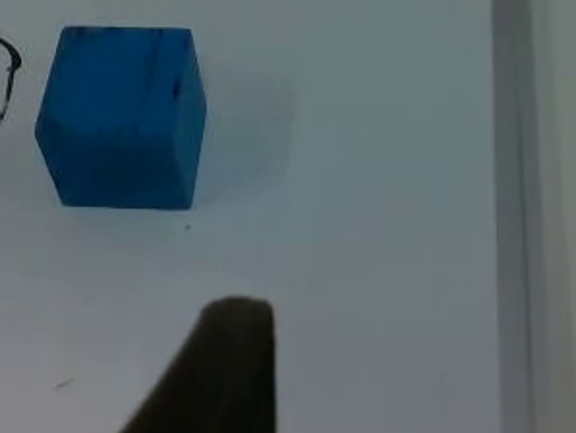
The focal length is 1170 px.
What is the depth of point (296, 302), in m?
0.419
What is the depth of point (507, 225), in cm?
43.6
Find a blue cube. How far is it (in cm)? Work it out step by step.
Position in the image: (122, 116)
Endpoints: (118, 207), (122, 27)
Span in pixels = √((122 − 118)² + (207 − 27)²) = 180 px
Real span ≈ 6.8 cm
Distance from the camera = focal length × real span ÷ span in pixels = 1170 × 6.8 ÷ 180 = 44.2 cm
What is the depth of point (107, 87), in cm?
42.1
